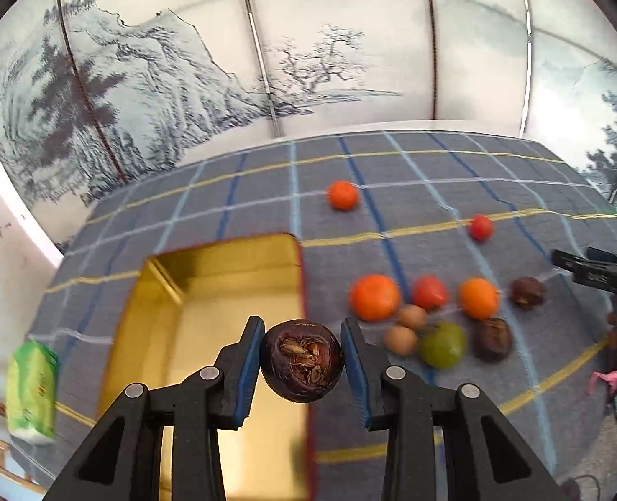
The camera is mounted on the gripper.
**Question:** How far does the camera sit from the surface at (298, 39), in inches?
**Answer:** It's roughly 19.6 in from the lens.

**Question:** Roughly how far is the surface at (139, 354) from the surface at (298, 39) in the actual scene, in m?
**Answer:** approx 0.729 m

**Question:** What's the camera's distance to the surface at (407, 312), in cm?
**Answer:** It's about 19.6 cm away.

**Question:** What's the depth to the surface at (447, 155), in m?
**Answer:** I'd estimate 0.421 m.

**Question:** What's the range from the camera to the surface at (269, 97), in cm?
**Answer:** 60.9 cm.

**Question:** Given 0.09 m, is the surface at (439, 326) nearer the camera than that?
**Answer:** No

